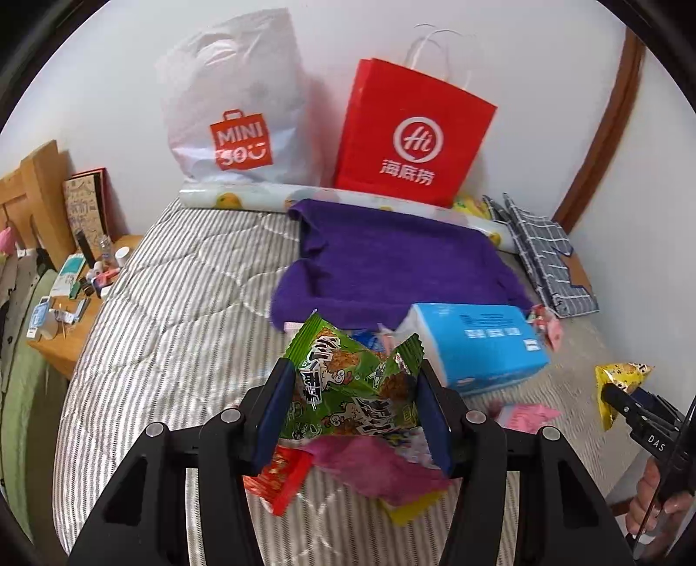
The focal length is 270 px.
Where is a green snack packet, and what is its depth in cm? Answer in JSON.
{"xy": [349, 390], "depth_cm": 9.8}
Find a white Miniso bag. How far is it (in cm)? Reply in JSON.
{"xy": [233, 83], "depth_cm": 24.0}
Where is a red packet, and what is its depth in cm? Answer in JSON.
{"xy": [281, 478], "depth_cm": 14.8}
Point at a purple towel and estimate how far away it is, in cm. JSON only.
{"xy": [366, 264], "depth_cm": 35.5}
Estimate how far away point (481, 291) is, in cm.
37.7
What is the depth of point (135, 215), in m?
0.497
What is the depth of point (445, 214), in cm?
44.5
